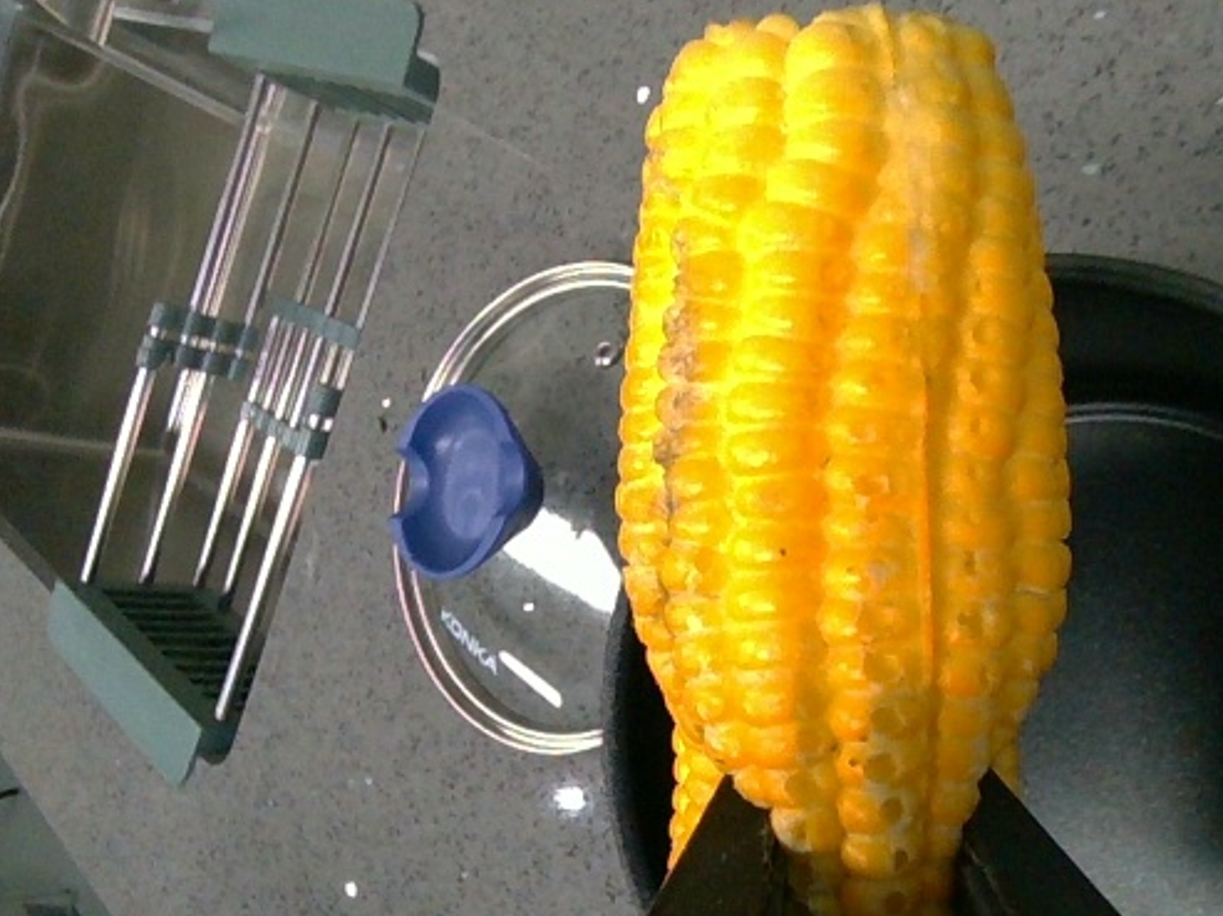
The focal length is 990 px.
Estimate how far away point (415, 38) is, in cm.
41.9
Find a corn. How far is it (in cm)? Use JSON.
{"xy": [844, 495], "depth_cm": 8.2}
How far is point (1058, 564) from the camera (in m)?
0.090
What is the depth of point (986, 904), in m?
0.073
